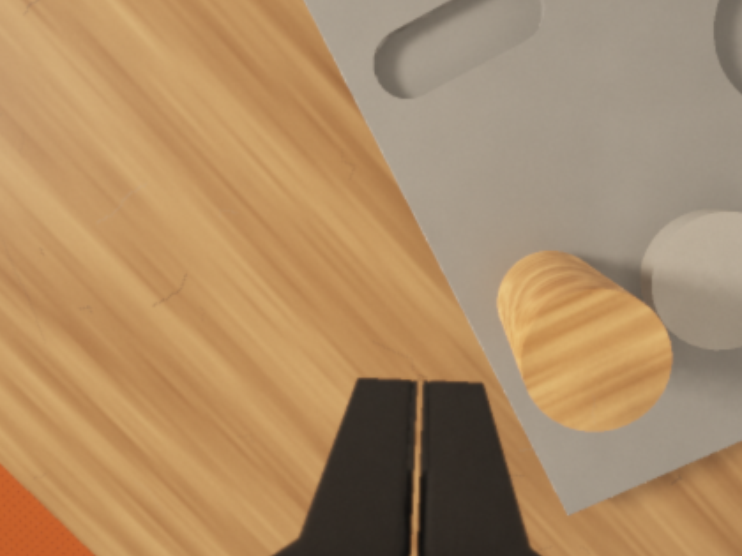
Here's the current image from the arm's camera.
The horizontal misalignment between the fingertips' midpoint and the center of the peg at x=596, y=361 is 39 mm.
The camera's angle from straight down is 14°.
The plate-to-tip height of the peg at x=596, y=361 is 55 mm.
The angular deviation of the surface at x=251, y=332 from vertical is 90°.
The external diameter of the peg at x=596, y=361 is 33 mm.
